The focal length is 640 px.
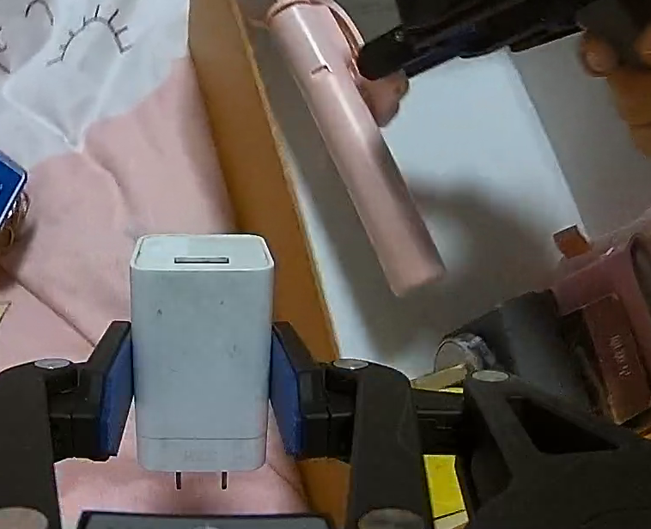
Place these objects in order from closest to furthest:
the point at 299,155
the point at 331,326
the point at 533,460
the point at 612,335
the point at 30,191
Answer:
1. the point at 533,460
2. the point at 331,326
3. the point at 612,335
4. the point at 30,191
5. the point at 299,155

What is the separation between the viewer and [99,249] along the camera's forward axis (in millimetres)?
307

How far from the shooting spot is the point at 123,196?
32.1 cm

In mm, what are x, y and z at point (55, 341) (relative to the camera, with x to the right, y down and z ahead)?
(-127, 39, 286)

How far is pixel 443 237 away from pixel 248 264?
0.762 ft

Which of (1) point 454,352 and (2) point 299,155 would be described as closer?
(1) point 454,352

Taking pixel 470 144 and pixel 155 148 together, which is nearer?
pixel 155 148

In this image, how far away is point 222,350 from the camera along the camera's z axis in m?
0.14

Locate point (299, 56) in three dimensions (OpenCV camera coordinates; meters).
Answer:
(-0.011, -0.097, 0.292)

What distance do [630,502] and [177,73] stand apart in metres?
0.34

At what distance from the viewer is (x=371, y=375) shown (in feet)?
0.35

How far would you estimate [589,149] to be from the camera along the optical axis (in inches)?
14.23

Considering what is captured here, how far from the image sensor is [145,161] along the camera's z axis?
0.33 m

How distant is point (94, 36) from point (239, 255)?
0.903ft

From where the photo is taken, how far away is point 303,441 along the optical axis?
108mm

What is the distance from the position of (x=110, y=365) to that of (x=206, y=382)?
29 millimetres

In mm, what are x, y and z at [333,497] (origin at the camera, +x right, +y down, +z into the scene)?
(6, 93, 246)

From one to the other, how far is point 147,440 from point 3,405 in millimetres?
58

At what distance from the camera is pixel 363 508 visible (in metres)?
0.07

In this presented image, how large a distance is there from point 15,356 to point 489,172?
0.28 metres

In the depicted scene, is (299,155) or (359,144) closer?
(359,144)

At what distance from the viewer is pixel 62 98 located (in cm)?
34.1

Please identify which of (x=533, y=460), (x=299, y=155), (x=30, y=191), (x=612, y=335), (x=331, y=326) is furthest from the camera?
(x=299, y=155)
